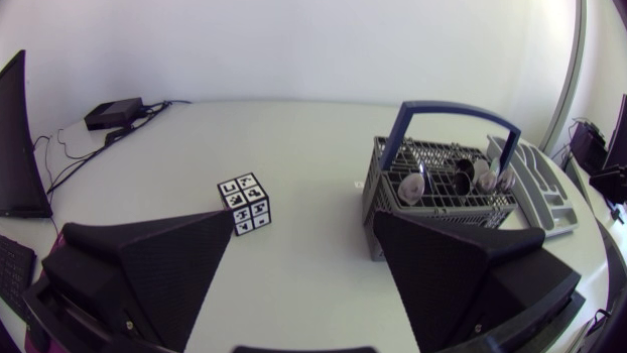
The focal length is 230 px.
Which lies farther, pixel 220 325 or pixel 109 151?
pixel 109 151

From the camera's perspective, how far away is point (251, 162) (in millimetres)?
456

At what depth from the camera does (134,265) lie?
42mm

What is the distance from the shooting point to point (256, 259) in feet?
0.983

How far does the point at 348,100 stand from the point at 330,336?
26.32 inches

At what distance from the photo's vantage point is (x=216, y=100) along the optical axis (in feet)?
2.236

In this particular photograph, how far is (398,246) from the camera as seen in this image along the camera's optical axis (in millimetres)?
84

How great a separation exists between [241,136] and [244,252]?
1.022ft

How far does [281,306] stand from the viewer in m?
0.253

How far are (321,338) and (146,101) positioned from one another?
88.3 cm

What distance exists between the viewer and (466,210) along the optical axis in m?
0.230

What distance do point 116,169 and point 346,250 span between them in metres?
0.535

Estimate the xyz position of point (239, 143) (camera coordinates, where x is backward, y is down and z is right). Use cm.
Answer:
(-50.3, -7.4, -17.0)

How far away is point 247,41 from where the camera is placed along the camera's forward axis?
1.857 feet

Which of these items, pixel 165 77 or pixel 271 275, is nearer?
pixel 271 275

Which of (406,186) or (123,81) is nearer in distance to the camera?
(406,186)

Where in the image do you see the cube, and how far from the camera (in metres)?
(245, 204), 0.297 metres

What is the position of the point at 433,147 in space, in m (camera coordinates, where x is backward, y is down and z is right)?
(-0.337, -0.044, 0.199)

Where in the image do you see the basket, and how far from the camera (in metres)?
(445,185), 0.262 metres
